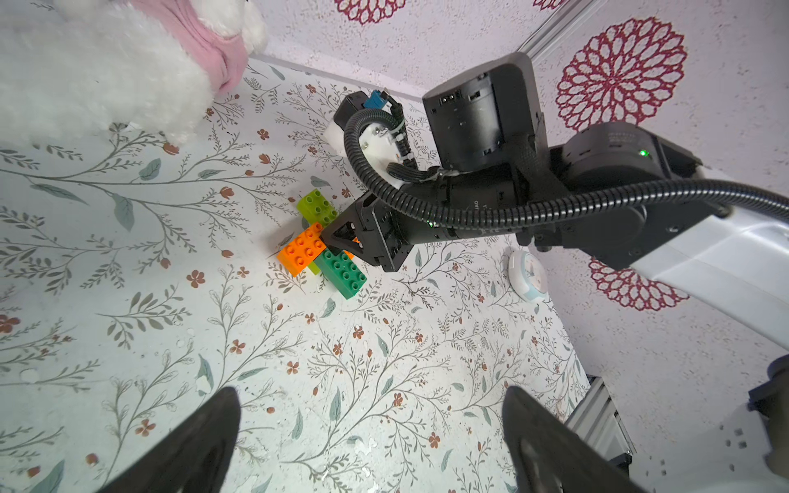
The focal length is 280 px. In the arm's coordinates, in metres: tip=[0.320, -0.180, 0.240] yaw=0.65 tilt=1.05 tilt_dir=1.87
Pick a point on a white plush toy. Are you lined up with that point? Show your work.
White plush toy: at (138, 60)
Where the gripper would land if lowered straight down: (251, 397)
Offset right in the picture: about -0.155 m
Offset up in the picture: about 0.240 m
Picture right, in the arm's axes = (cos(yaw), sin(yaw)) = (cos(0.65), sin(0.65)) = (0.796, 0.605)
Picture up, in the arm's axes = (-sin(yaw), cos(yaw)) = (-0.605, 0.796)
Move = offset right * picture right + offset up * picture up = -0.155 * (0.796, 0.605) + 0.240 * (-0.605, 0.796) = (-0.269, 0.097) m
New position = tip + move = (0.320, -0.180) + (-0.269, 0.097) = (0.051, -0.083) m
Distance to move = sqrt((-0.269)^2 + 0.097^2) = 0.286 m
Lined up (within 0.02 m)? 0.286 >= 0.02, so no
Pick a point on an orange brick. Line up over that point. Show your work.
Orange brick: at (300, 252)
Where the gripper would land if lowered straight down: (251, 397)
Offset right in the picture: about 0.021 m
Offset up in the picture: about 0.143 m
Picture right, in the arm's axes = (cos(yaw), sin(yaw)) = (cos(0.65), sin(0.65)) = (0.796, 0.605)
Picture up, in the arm's axes = (-sin(yaw), cos(yaw)) = (-0.605, 0.796)
Move = offset right * picture right + offset up * picture up = 0.021 * (0.796, 0.605) + 0.143 * (-0.605, 0.796) = (-0.070, 0.127) m
New position = tip + move = (0.320, -0.180) + (-0.070, 0.127) = (0.250, -0.053) m
Distance to move = sqrt((-0.070)^2 + 0.127^2) = 0.145 m
Lined up to begin with (within 0.02 m)? 0.145 >= 0.02, so no
